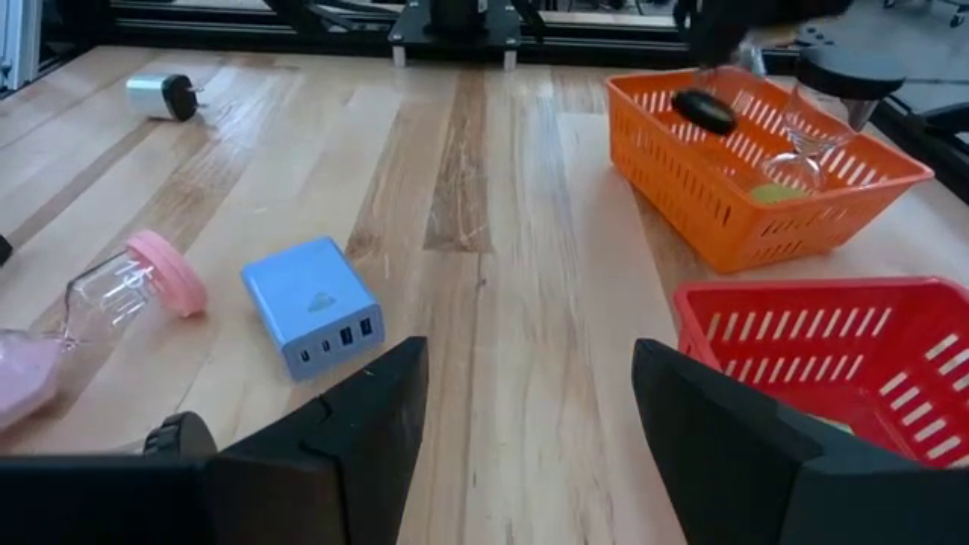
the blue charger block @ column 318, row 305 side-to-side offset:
8.2 centimeters left
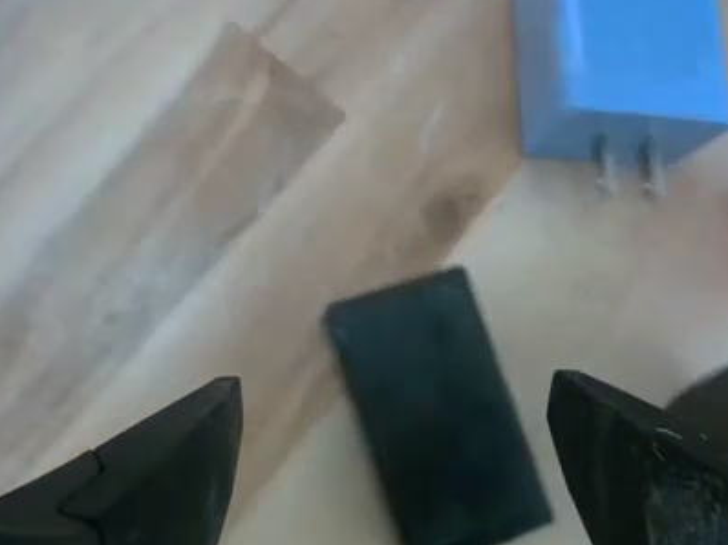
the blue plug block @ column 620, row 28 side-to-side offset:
5.5 centimeters right
